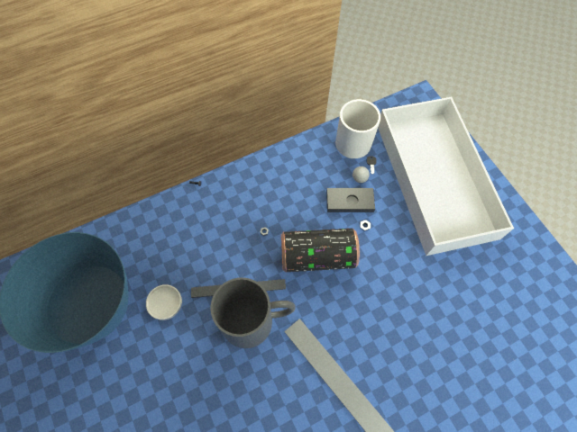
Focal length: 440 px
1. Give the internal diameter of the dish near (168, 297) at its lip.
5.3cm
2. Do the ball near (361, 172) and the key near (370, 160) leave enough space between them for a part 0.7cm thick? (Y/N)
Y
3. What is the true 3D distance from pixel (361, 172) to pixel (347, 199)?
5.5cm
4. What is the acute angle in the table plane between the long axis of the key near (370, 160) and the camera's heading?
0°
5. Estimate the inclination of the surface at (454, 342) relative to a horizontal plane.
0°
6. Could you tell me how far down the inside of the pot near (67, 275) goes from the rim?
8.9cm
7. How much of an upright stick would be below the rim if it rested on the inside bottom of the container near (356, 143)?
8.1cm
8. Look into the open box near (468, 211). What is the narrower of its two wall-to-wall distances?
13.1cm
